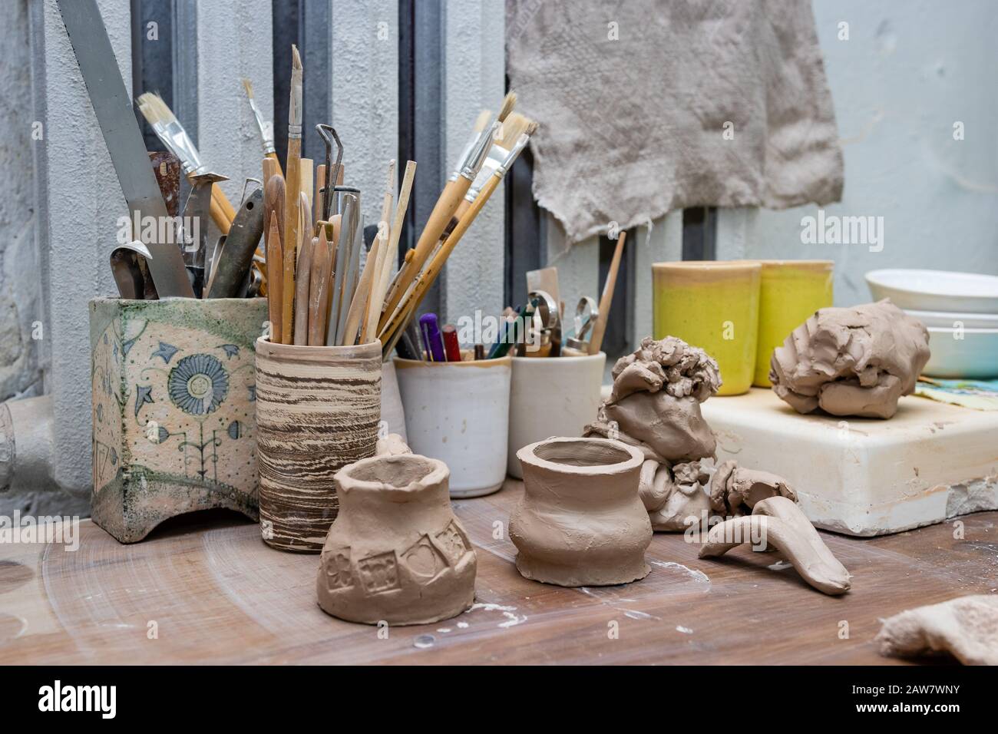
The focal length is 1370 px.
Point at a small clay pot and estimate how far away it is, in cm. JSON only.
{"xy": [395, 547], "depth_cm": 75.8}
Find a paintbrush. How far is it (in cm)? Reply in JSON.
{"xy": [290, 196], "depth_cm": 85.7}
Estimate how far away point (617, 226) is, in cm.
118.7
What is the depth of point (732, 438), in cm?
100.6
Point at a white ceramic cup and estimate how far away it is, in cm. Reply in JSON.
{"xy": [459, 418], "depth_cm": 97.8}
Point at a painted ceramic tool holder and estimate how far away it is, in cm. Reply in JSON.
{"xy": [172, 408], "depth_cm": 87.4}
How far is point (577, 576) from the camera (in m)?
0.81
